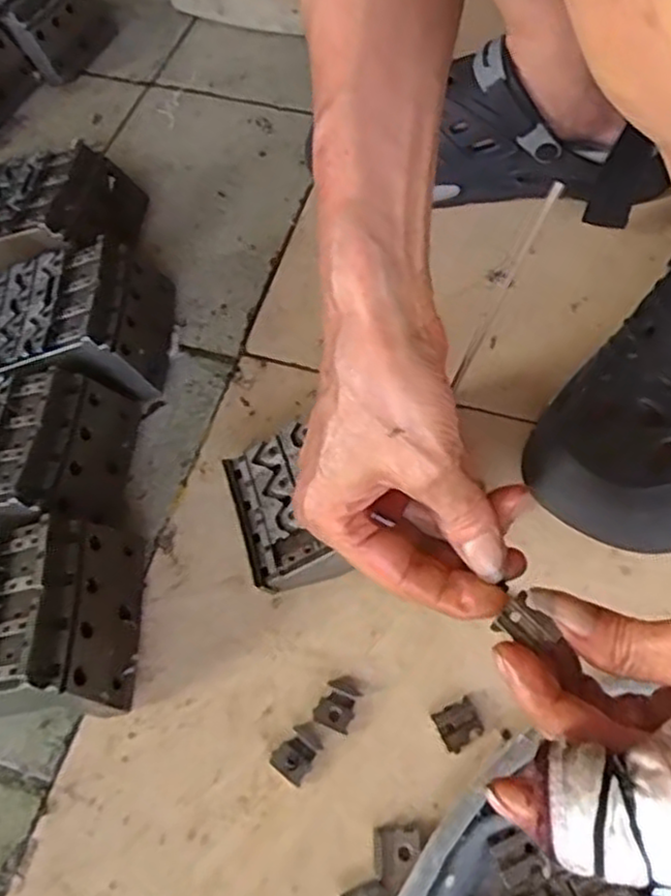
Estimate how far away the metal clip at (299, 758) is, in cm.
36.5
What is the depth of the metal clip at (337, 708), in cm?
37.6
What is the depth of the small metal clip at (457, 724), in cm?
37.1
